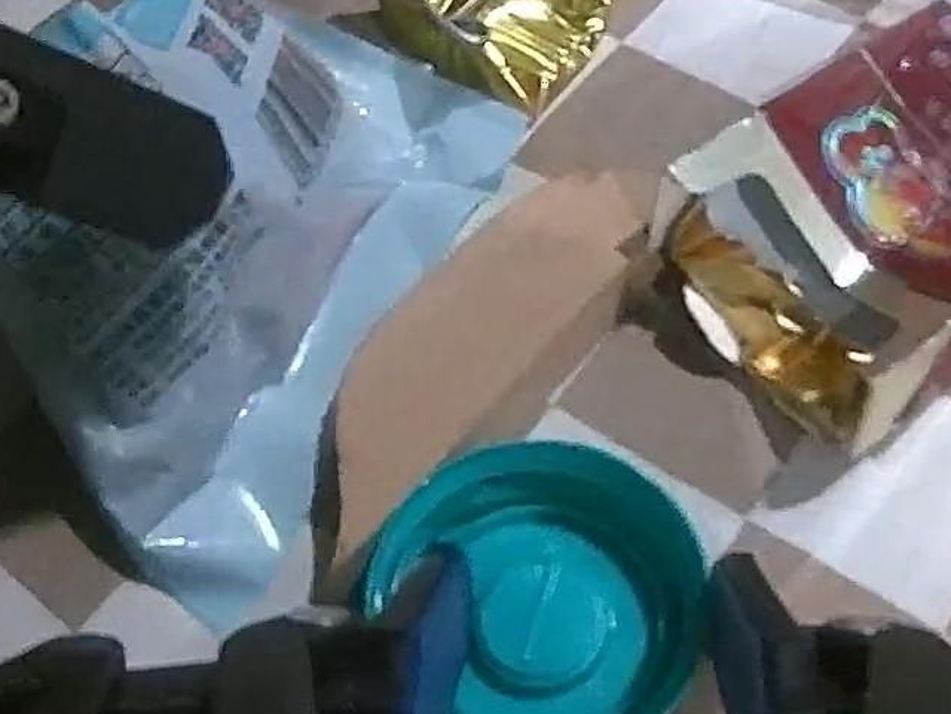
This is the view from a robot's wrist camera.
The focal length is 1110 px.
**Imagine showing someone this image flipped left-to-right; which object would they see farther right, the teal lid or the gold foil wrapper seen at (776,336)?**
The teal lid

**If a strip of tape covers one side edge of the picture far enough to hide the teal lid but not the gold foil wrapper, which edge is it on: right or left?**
Left

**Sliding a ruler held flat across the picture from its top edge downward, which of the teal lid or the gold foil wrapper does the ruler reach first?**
The gold foil wrapper

